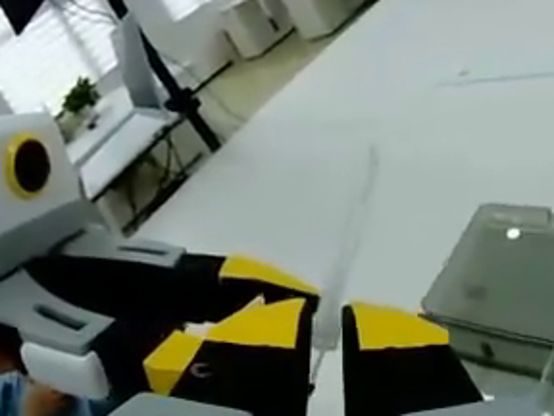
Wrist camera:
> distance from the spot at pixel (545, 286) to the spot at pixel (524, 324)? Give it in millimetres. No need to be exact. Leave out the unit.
34
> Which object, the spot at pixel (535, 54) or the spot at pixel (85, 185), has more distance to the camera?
spot at pixel (85, 185)
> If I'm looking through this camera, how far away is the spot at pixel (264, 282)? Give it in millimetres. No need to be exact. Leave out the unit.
169
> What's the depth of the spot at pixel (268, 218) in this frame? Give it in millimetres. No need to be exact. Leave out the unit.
559
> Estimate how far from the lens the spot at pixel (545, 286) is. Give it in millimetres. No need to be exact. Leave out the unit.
239
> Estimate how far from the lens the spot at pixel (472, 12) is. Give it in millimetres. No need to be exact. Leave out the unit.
679
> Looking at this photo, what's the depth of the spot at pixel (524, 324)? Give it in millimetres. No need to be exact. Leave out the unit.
229
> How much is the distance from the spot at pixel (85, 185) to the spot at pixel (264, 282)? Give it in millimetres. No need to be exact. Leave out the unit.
819
